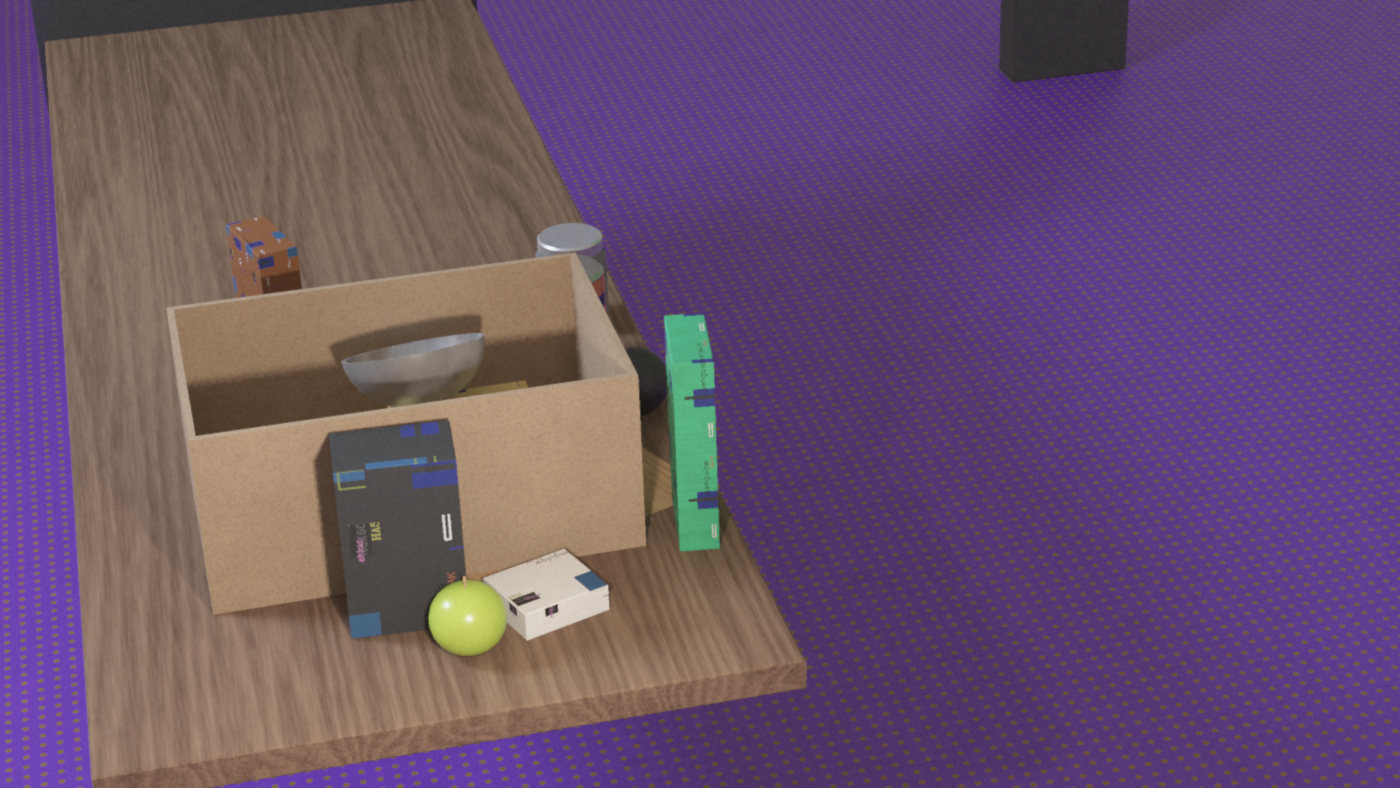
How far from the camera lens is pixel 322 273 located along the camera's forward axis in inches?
110.57

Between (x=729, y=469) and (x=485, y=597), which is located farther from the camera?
(x=729, y=469)

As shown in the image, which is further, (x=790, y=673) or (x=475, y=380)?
(x=475, y=380)

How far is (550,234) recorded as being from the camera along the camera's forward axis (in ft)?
8.652

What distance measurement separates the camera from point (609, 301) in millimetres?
2726

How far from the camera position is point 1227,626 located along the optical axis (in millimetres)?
3441

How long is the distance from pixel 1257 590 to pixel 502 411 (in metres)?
1.634

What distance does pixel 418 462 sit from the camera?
6.906 ft

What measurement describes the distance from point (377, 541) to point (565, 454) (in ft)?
0.624

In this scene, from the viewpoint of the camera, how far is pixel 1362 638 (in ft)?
11.176

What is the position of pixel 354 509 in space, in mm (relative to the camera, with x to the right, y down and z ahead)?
(-282, 94, 2114)

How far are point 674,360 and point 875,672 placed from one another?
4.148ft

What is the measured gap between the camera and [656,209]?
4.695 metres

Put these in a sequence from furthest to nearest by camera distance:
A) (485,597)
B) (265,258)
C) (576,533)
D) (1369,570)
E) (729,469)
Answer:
(729,469), (1369,570), (265,258), (576,533), (485,597)

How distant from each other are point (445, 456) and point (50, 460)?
198.8 cm

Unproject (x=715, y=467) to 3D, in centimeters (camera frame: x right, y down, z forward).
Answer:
(1.3, 6.4, 224.1)

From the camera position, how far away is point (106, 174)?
120.85 inches
